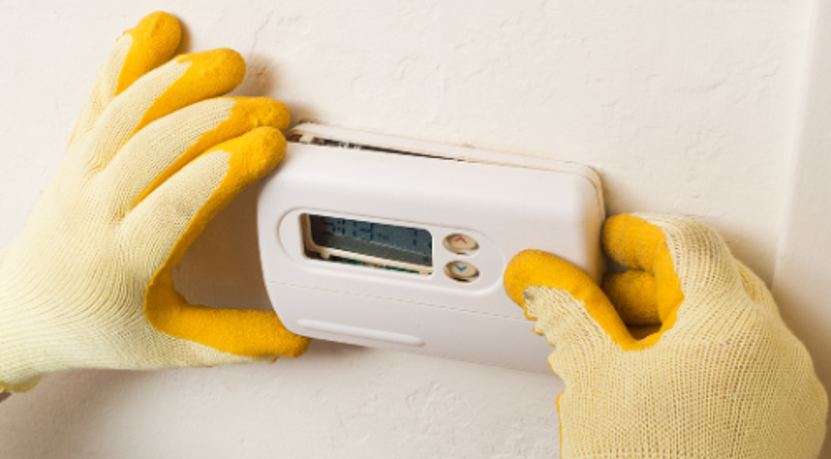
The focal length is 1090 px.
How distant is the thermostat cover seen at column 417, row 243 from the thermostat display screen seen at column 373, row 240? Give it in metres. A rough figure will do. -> approx. 0.02 metres
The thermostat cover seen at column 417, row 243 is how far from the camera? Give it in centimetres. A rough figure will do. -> approx. 46 centimetres
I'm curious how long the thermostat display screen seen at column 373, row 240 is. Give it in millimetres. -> approx. 53 millimetres
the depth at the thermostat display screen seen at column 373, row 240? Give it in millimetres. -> approx. 469 millimetres
